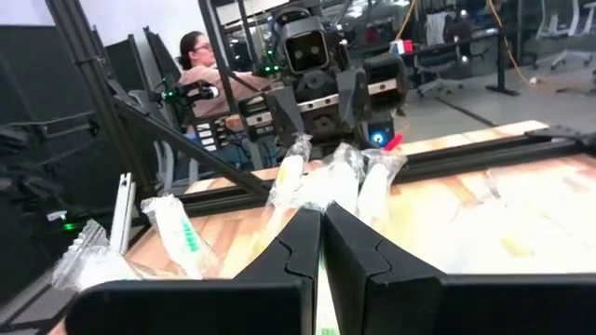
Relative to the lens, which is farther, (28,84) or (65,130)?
(28,84)

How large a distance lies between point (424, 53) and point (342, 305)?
180.25 inches

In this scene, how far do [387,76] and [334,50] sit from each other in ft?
0.216

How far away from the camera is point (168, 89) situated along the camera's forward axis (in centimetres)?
166.3

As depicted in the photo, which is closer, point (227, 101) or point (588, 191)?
point (588, 191)

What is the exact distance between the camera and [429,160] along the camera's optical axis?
520 millimetres

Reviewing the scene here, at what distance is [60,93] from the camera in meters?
2.559

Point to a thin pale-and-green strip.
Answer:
[321,274]

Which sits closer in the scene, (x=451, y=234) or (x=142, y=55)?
(x=451, y=234)

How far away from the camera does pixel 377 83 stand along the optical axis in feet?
1.047

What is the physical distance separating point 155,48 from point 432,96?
3790 millimetres

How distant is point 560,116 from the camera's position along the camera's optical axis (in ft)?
8.743

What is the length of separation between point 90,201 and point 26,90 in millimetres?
2394

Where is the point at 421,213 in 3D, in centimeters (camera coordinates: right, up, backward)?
(16.9, -6.5, -40.8)

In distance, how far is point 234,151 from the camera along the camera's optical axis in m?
1.720

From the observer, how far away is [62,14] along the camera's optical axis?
446mm

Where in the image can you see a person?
(191, 69)

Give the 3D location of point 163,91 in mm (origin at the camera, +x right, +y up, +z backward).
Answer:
(-735, 410, -1688)

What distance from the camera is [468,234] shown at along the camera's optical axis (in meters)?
0.347
